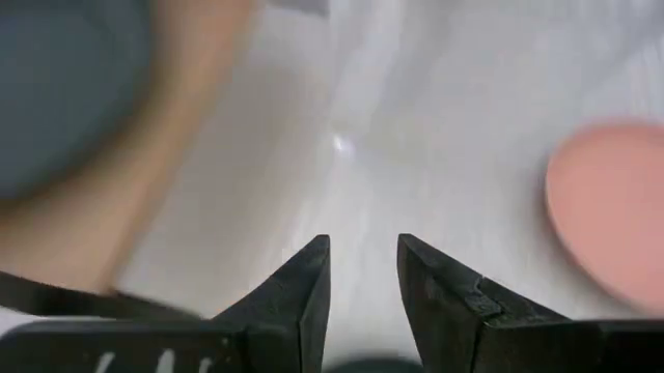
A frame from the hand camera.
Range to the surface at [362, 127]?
It's 37.7 cm away.
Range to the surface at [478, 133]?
It's 37.9 cm away.
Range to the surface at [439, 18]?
It's 44.6 cm away.
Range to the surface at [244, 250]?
It's 32.7 cm away.
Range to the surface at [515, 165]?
It's 36.5 cm away.
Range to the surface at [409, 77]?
It's 40.7 cm away.
